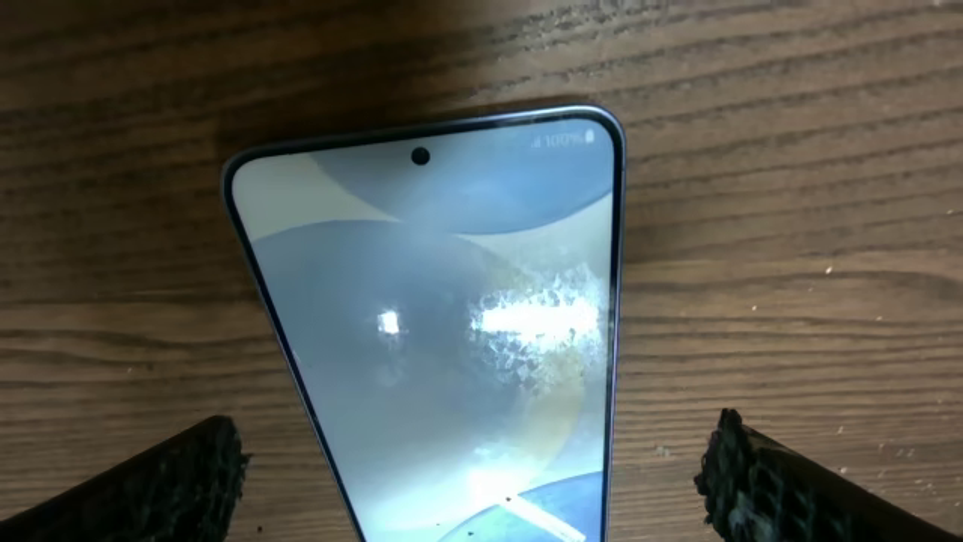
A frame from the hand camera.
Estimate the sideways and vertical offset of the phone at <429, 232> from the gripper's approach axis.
1.0 cm left, 3.7 cm up.
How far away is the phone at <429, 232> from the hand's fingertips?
4.2 cm.
